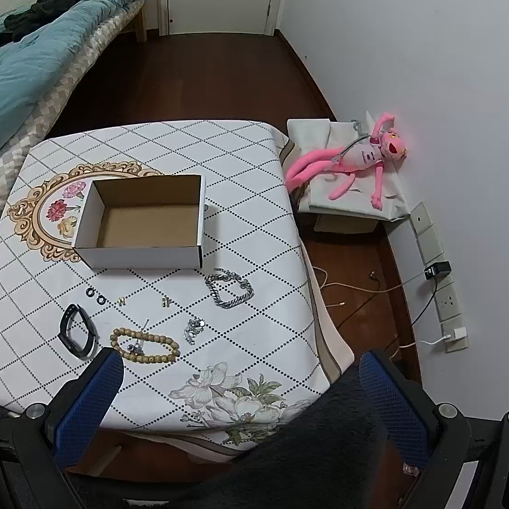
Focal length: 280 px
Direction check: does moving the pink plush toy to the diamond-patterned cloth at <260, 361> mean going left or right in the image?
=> left
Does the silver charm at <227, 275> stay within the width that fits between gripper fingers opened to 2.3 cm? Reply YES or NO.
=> NO.
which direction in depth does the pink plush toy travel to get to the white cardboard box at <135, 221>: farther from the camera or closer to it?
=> closer
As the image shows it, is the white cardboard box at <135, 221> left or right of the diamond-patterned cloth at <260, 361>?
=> left
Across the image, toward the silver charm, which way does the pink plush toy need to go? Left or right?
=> left
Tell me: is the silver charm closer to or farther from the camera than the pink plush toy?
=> closer
